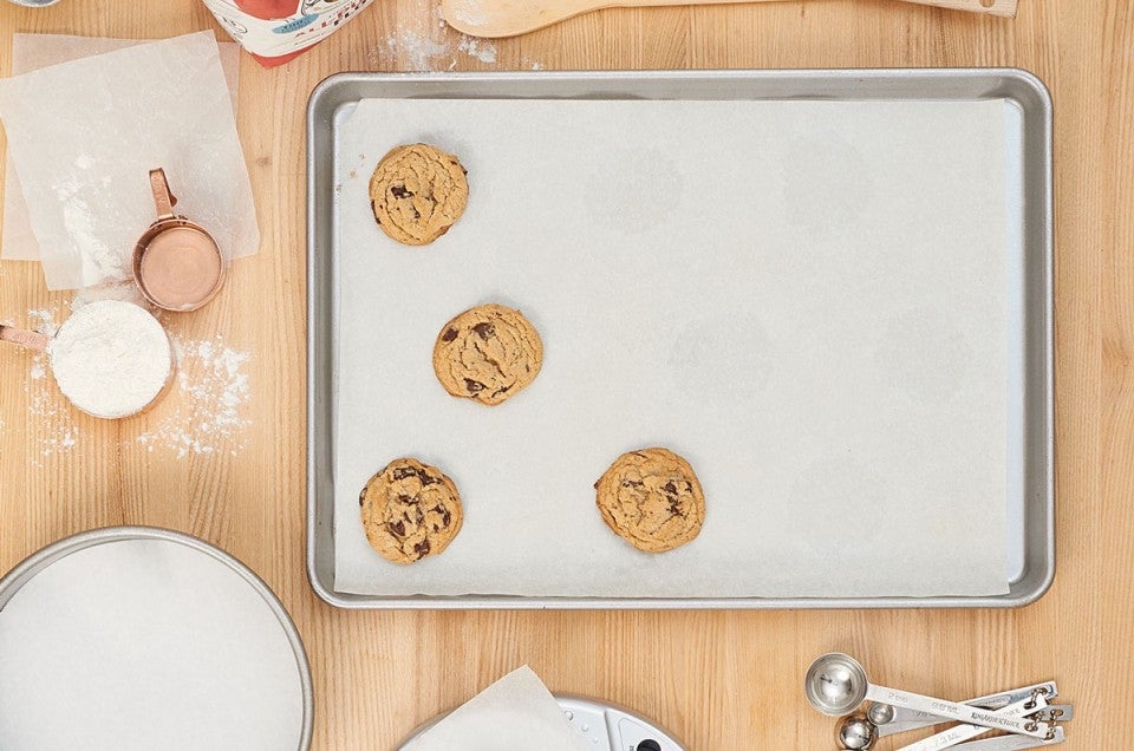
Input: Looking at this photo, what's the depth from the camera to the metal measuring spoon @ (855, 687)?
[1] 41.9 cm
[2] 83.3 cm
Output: 2
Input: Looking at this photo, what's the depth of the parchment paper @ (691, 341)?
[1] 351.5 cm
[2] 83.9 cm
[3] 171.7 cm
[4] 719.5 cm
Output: 2
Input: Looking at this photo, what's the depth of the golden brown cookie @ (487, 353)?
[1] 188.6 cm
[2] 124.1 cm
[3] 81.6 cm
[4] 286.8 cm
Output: 3
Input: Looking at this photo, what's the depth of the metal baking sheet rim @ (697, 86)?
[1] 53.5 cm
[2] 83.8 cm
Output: 2
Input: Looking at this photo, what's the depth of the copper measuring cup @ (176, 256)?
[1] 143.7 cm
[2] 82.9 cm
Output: 2
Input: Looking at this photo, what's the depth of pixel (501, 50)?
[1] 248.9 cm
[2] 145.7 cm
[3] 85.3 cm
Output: 3
